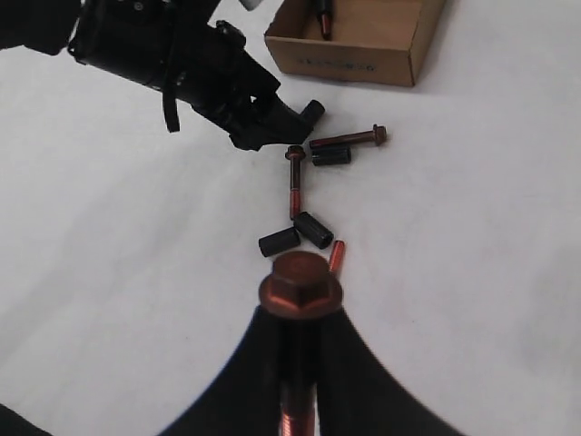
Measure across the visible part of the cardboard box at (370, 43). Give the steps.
Actual size: about 16.1 cm
Opposite edges: (266, 43), (429, 43)
Size in pixels = 429 - 266 = 163 px
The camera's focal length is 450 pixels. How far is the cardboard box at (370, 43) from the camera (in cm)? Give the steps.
Depth = focal length * actual size / size in pixels = 450 * 16.1 / 163 = 44.4 cm
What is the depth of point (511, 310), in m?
0.33
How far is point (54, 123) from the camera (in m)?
0.59
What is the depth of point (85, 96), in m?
0.59
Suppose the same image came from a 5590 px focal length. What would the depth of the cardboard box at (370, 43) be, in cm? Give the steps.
Depth = focal length * actual size / size in pixels = 5590 * 16.1 / 163 = 552.1 cm
